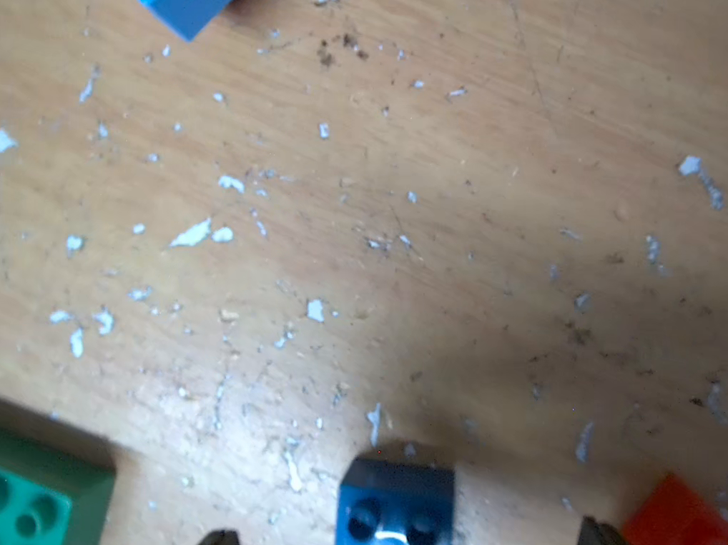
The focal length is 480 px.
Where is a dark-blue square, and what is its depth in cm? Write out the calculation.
Location: (395, 508)
Endpoints: (336, 535), (451, 544)
Span in the image = sqrt((451 - 336)**2 + (544 - 535)**2) = 115 px
True span ~ 3.0 cm
Distance = focal length * true span / span in the image = 480 * 3.0 / 115 = 12.5 cm
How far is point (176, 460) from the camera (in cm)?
15.4
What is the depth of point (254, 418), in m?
0.151
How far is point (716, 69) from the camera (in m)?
0.134
